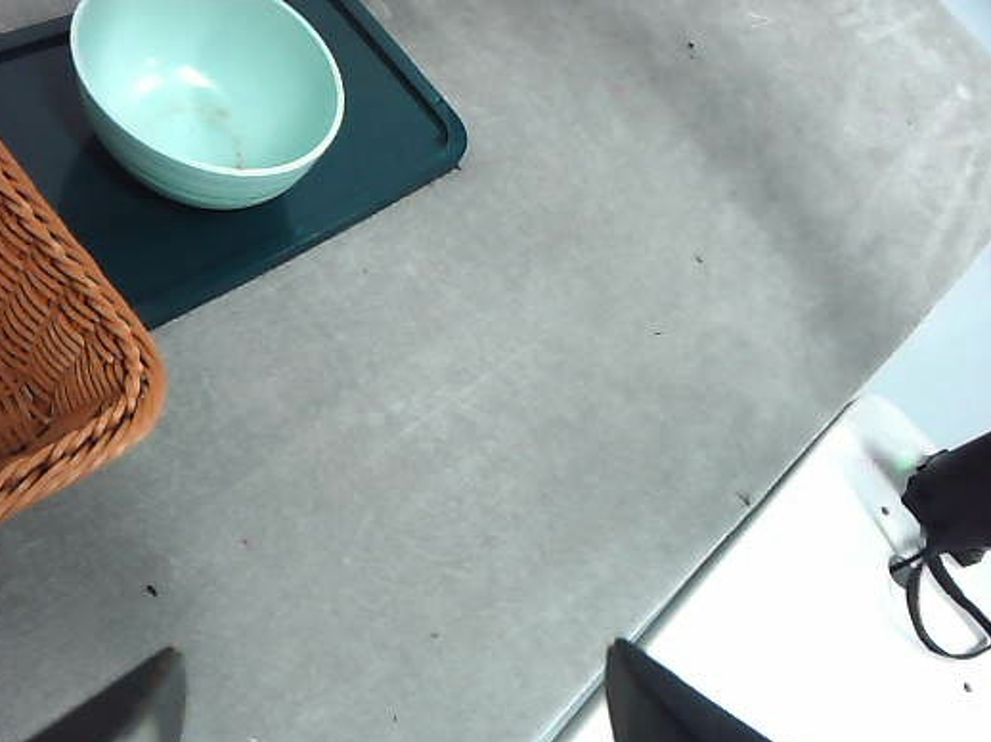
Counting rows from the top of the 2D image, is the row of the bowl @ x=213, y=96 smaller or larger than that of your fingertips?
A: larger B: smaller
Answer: B
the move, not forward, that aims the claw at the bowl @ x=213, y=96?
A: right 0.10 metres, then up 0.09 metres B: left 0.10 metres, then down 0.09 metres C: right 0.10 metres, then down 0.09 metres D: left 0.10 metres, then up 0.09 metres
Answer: D
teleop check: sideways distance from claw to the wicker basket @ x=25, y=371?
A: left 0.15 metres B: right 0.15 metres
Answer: A
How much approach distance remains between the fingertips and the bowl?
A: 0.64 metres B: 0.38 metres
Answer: B
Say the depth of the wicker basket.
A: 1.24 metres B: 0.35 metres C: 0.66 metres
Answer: B
